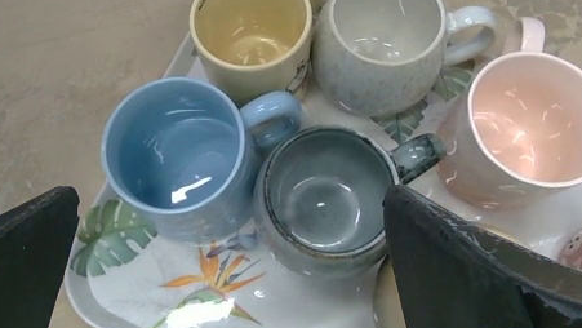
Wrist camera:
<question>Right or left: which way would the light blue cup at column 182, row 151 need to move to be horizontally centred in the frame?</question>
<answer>right</answer>
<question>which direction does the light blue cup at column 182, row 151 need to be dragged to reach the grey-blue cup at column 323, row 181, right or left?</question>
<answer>right</answer>
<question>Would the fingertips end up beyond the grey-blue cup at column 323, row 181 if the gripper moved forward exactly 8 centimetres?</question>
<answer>no</answer>
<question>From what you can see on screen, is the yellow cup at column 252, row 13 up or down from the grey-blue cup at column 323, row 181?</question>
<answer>up</answer>
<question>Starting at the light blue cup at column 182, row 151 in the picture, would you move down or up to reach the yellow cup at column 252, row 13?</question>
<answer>up</answer>
